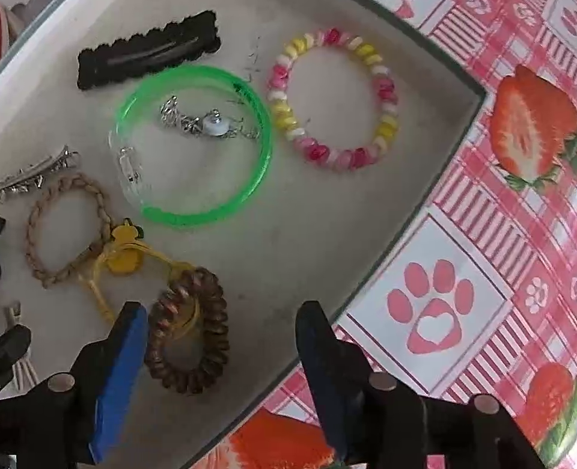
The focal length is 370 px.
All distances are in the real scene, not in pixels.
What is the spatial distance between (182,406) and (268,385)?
0.055 m

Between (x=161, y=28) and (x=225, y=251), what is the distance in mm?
128

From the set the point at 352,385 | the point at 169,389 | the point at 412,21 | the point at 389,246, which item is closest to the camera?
the point at 352,385

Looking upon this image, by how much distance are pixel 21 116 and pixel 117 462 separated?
207 mm

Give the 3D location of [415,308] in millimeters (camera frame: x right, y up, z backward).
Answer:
(62, -35, -170)

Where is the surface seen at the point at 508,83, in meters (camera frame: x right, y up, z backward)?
(0.135, 0.085, -0.179)

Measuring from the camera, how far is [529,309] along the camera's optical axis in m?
0.170

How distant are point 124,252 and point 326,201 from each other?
0.096m

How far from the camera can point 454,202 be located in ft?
0.570

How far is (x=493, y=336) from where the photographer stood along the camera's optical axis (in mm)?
169

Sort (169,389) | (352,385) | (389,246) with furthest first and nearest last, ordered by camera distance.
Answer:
1. (169,389)
2. (389,246)
3. (352,385)

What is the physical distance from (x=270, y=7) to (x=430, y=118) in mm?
101

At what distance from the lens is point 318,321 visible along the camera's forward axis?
0.339ft

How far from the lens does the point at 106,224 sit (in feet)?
0.531

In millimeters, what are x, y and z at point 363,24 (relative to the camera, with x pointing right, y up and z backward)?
(41, 100, -158)

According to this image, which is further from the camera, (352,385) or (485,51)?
(485,51)

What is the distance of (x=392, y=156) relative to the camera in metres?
0.168

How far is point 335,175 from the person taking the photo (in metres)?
0.168

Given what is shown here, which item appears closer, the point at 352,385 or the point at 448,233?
the point at 352,385

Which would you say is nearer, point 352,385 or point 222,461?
point 352,385

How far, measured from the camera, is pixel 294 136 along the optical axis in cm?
16.4

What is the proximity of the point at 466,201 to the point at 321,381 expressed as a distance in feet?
0.430

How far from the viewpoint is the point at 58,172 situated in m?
0.165
